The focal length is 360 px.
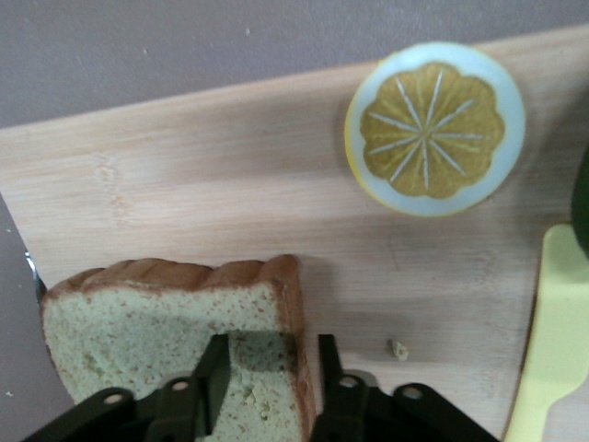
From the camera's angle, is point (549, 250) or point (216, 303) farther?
point (216, 303)

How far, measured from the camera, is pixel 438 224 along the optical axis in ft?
0.44

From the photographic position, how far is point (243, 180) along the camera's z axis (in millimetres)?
148

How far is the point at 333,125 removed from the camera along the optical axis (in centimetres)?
13.2

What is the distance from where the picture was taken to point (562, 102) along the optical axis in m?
0.11

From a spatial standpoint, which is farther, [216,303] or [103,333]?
[103,333]

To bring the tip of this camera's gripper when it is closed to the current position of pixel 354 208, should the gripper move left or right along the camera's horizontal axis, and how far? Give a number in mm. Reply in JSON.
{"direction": "right", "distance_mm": 34}

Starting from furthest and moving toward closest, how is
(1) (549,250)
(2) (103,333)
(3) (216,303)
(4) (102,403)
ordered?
1. (2) (103,333)
2. (3) (216,303)
3. (1) (549,250)
4. (4) (102,403)

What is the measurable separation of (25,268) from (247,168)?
0.558 feet

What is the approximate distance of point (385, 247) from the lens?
14.4 cm

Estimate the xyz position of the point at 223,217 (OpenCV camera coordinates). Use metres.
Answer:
(-0.032, -0.002, 0.156)

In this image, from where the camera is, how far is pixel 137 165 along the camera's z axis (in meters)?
0.16

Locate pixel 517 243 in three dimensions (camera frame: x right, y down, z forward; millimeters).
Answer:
(82, 8, 131)

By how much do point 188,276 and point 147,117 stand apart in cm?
7.1

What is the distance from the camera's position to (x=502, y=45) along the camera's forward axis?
11.2 centimetres

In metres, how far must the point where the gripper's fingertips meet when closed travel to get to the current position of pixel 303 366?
0.02

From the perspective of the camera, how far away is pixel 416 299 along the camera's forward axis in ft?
0.49

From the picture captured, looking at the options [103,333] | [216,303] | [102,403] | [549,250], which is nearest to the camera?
[102,403]

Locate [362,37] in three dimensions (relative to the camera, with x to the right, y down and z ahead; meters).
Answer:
(0.024, -0.067, 0.129)

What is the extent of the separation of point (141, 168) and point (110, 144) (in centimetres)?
1.7

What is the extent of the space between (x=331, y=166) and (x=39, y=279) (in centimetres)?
18.6

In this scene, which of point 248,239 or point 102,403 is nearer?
point 102,403

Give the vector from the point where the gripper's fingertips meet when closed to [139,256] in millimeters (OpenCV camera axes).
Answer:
(-67, -43, 13)

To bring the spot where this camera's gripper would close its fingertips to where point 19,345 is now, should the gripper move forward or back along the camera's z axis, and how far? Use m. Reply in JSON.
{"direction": "forward", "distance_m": 0.083}

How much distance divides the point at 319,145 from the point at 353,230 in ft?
0.12

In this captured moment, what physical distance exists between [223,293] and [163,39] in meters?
0.11

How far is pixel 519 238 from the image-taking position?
0.428ft
